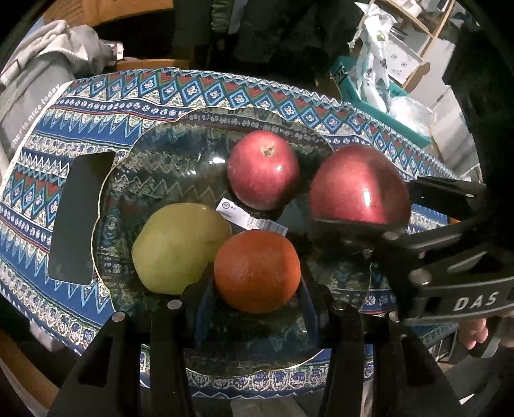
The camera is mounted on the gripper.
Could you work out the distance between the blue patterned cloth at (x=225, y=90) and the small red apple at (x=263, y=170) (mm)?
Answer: 173mm
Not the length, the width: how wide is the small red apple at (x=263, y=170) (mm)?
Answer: 71mm
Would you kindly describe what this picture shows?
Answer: A black gripper reaches over a dark round dish of fruit, holding a red fruit above it, with a dark phone-like object lying beside the dish.
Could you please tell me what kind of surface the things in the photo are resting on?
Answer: They are on a table covered with a blue, white and red patterned cloth.
